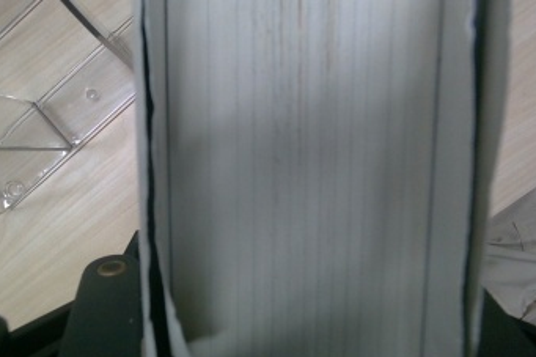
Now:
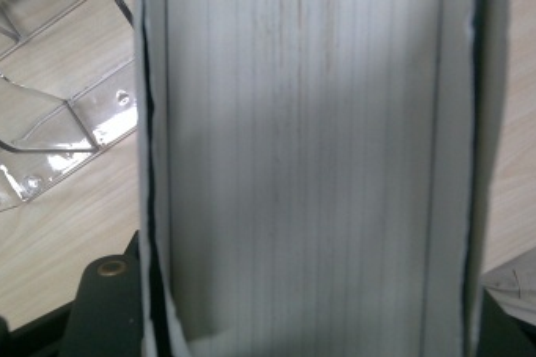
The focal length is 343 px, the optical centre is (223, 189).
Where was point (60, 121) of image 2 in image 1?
[32, 125]
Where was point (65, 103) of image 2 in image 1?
[34, 105]
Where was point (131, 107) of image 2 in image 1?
[99, 102]
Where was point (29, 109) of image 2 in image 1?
[0, 116]
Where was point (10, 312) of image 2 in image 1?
[9, 315]
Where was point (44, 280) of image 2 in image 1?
[38, 284]
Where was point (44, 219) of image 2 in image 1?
[30, 223]
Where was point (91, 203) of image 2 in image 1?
[74, 202]
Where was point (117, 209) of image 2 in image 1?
[99, 206]
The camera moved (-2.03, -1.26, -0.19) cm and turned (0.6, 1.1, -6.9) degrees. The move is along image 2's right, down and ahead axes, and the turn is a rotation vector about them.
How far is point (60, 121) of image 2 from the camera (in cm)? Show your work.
In image 1: (32, 125)
Lens distortion: small
Corrected for the turn = (32, 125) rotated by (-0.6, -1.1, 6.9) degrees = (33, 105)
Disparity in x = 33 - 60 = -27 px
Pixels from centre = 33 - 223 = -190 px
Depth = (focal length × move right - pixels from centre × move ahead) / disparity = (343 × (-2.03) - (-190) × (-0.19)) / (-27) = (-696.29 - 36.1) / (-27) = -732.39 / (-27) = 27.1 cm
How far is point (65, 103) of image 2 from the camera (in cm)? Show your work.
In image 1: (34, 105)
Lens distortion: small
Corrected for the turn = (34, 105) rotated by (-0.6, -1.1, 6.9) degrees = (37, 85)
Disparity in x = 37 - 65 = -28 px
Pixels from centre = 37 - 223 = -186 px
Depth = (focal length × move right - pixels from centre × move ahead) / disparity = (343 × (-2.03) - (-186) × (-0.19)) / (-28) = (-696.29 - 35.34) / (-28) = -731.63 / (-28) = 26.1 cm
